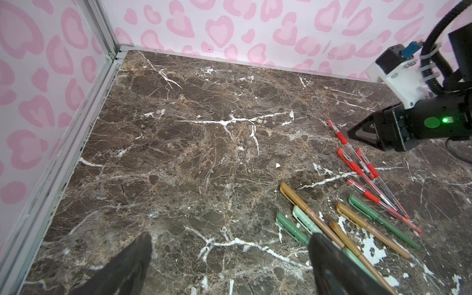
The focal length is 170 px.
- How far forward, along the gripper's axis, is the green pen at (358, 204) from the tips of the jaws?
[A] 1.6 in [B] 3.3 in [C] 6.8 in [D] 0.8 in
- C
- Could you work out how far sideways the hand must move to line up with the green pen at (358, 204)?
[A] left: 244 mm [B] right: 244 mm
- B
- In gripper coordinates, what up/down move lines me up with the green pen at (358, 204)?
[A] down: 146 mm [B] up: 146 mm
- A
